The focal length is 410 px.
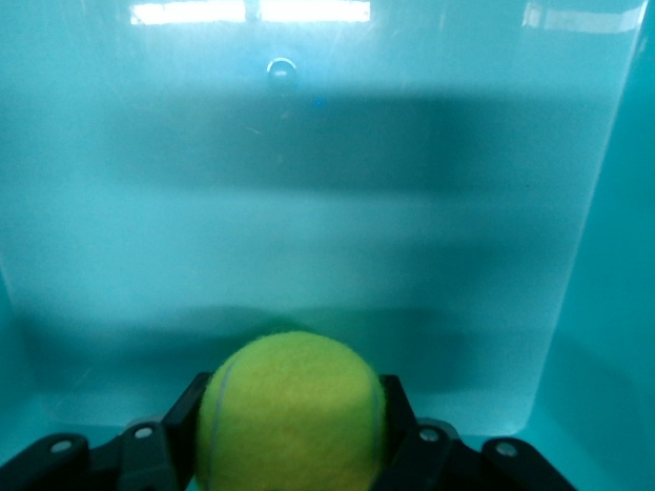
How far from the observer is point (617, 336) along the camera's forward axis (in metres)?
0.136

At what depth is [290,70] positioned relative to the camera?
0.129m

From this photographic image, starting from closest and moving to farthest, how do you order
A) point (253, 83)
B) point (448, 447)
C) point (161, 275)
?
point (448, 447)
point (253, 83)
point (161, 275)

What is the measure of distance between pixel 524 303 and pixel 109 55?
172 mm

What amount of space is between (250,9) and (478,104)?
7.8cm

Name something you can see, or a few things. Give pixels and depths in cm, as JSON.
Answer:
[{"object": "tennis ball", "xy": [291, 412], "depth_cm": 12.1}]

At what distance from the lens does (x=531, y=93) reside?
0.131 meters

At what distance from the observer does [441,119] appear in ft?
0.442

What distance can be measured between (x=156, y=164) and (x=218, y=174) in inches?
0.85

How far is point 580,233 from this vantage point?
15.0cm

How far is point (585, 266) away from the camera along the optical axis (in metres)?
0.149

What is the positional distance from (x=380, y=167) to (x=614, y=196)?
7.9cm

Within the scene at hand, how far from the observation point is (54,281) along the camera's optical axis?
157mm

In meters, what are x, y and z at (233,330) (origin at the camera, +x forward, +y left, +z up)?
(0.166, 0.038, -0.035)

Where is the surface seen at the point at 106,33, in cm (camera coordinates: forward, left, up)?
(12.5, 6.8, 6.6)

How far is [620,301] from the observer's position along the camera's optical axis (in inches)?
5.30

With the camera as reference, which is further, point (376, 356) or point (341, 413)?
point (376, 356)

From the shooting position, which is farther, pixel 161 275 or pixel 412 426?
pixel 161 275
